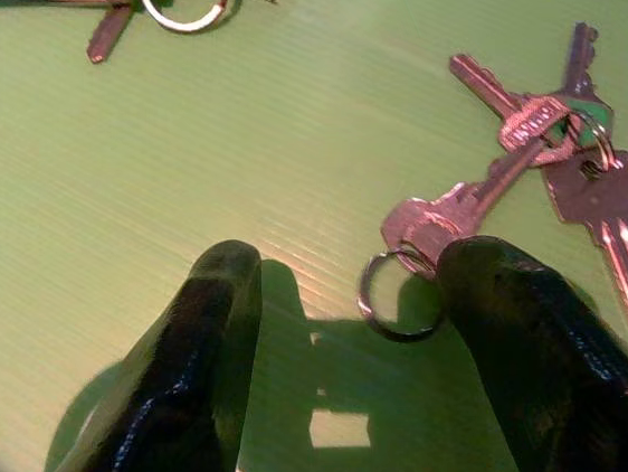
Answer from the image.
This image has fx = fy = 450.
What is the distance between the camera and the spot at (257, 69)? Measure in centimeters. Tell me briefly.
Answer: Measured from the camera, the spot at (257, 69) is 14.0 centimeters away.
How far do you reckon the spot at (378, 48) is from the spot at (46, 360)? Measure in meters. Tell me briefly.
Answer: The distance from the spot at (378, 48) to the spot at (46, 360) is 0.128 meters.
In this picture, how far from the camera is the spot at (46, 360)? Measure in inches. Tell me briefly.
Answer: The range from the camera to the spot at (46, 360) is 4.6 inches.
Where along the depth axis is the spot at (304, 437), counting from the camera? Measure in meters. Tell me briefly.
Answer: From the viewpoint of this photo, the spot at (304, 437) is 0.104 meters away.
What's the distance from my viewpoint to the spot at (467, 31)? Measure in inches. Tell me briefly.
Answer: Measured from the camera, the spot at (467, 31) is 5.4 inches away.
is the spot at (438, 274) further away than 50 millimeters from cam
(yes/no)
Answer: Yes.
